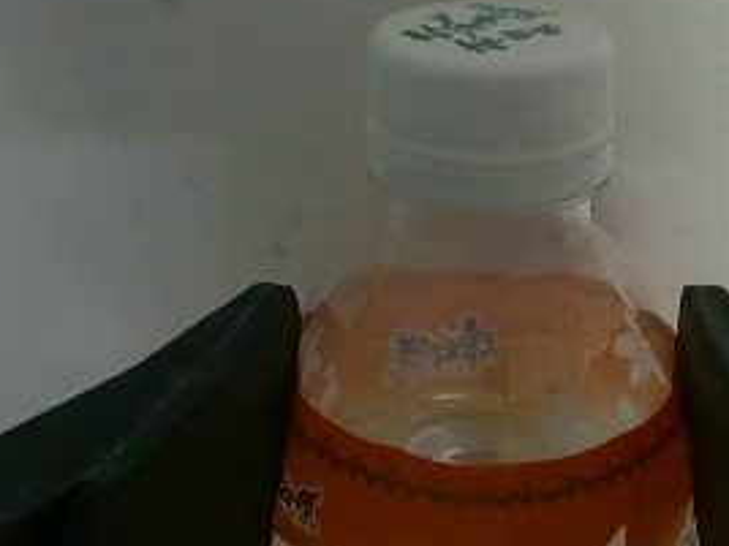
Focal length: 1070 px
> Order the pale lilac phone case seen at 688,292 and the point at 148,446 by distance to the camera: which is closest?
I can't answer that: there isn't a pale lilac phone case in the photo.
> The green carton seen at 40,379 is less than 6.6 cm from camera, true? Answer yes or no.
I can't answer that: there isn't a green carton in the photo.
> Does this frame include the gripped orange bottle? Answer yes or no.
Yes.
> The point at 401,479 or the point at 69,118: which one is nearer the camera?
Closer: the point at 401,479
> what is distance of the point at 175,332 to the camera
Roughly 20.4 cm.
